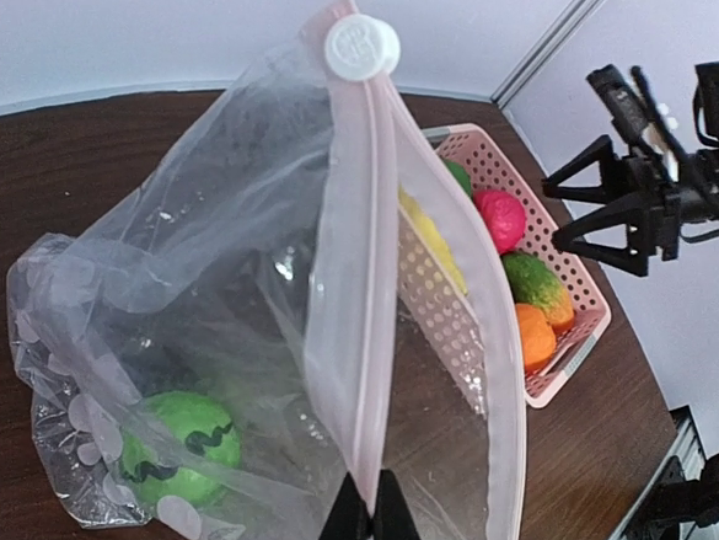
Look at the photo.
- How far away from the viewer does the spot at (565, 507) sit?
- Around 0.37 metres.
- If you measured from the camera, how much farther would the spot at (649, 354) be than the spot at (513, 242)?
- About 0.15 metres.
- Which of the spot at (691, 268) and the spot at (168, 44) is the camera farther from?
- The more distant is the spot at (691, 268).
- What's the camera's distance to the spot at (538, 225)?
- About 0.47 metres from the camera.
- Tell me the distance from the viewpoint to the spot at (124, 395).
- Its depth is about 0.24 metres.
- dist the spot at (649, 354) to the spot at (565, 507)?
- Just about 0.39 metres.
